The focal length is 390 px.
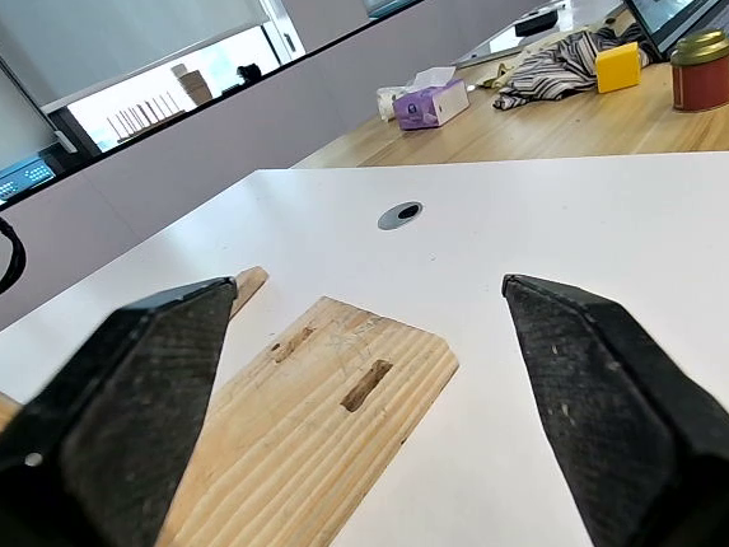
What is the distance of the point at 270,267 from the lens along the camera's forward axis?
0.479 meters

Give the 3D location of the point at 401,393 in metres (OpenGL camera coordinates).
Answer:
(0.020, -0.066, -0.212)

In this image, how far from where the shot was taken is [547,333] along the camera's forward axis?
0.079 meters

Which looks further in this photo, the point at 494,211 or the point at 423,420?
the point at 494,211

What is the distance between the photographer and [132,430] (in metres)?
0.061

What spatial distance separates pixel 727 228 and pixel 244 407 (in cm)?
31.5

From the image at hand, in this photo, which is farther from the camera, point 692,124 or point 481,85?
point 481,85

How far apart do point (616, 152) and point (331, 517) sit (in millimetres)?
406

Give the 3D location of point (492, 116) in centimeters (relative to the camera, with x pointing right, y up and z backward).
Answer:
(20.1, 24.6, -60.7)

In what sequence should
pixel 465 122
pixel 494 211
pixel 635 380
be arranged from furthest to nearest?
pixel 465 122, pixel 494 211, pixel 635 380

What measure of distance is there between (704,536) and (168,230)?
0.963 m

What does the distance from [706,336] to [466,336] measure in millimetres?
118

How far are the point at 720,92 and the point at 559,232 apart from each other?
25.0 centimetres

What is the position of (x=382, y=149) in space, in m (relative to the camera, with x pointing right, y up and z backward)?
(0.034, 0.236, -0.736)

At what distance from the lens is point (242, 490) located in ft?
0.638

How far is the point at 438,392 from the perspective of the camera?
0.220 meters

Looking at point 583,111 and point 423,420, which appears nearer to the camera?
point 423,420

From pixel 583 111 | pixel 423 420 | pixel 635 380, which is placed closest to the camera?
pixel 635 380

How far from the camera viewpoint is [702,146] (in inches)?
13.08

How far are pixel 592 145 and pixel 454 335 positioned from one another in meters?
0.299

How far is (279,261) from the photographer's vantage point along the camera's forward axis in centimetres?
48.2

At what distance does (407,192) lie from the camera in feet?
1.574

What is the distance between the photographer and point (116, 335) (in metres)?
0.063
